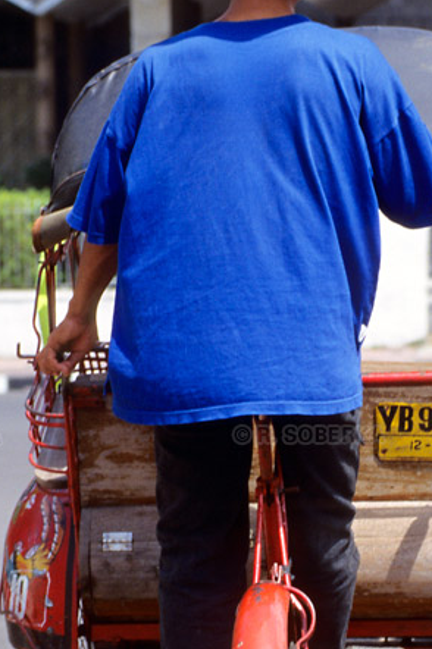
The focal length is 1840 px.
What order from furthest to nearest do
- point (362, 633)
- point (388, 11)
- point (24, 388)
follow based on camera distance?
point (388, 11) → point (24, 388) → point (362, 633)

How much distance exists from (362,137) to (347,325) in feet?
1.16

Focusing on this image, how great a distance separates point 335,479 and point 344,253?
433mm

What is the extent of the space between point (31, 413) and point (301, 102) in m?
1.22

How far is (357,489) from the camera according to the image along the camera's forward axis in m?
3.98

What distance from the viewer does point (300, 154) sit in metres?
3.41

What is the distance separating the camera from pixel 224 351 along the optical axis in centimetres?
335

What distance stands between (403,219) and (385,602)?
0.89 metres

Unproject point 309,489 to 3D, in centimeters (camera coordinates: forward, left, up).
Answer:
(350, -18, -32)

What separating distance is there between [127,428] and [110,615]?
0.42 m

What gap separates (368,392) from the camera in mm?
3914

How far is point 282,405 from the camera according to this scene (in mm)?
3335

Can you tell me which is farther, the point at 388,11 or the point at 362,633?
the point at 388,11

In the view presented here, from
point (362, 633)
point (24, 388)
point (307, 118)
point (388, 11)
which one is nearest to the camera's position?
point (307, 118)

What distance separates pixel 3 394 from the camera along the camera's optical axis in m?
16.9

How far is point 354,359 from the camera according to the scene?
345 cm

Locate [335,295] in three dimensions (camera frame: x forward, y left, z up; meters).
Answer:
(3.43, -0.22, 0.05)

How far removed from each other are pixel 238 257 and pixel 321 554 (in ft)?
1.99

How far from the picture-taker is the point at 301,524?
351cm

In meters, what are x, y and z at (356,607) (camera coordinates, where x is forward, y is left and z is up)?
(3.94, -0.30, -0.61)

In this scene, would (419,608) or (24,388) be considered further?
(24,388)

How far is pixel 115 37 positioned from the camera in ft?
100

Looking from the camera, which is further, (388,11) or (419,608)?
(388,11)
